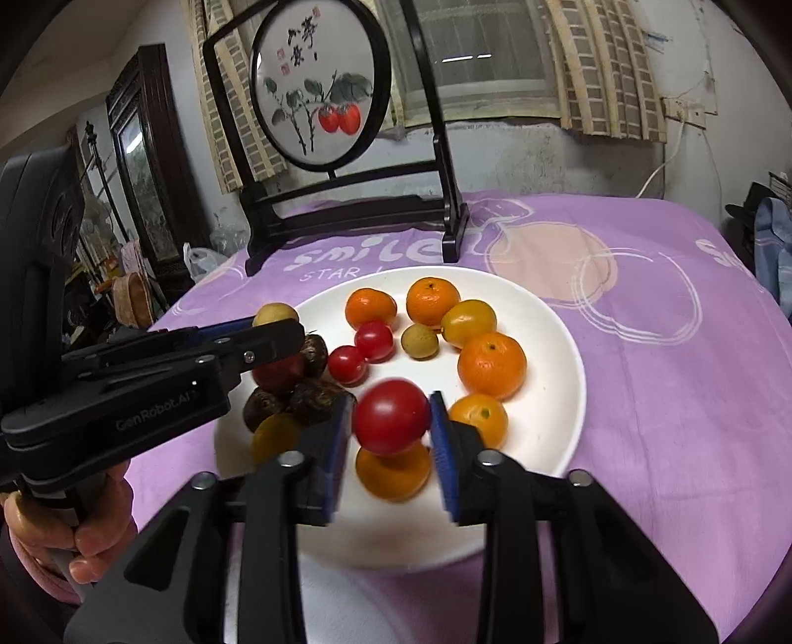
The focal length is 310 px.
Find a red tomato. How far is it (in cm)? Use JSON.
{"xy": [391, 416], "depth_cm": 10.3}
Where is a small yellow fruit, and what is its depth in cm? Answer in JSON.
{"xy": [273, 311], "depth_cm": 15.2}
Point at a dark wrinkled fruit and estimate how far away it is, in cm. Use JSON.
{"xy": [262, 405], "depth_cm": 19.2}
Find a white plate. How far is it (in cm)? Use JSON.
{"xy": [372, 533], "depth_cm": 13.3}
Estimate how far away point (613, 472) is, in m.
0.125
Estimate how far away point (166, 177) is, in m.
1.030
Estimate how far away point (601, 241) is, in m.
0.288
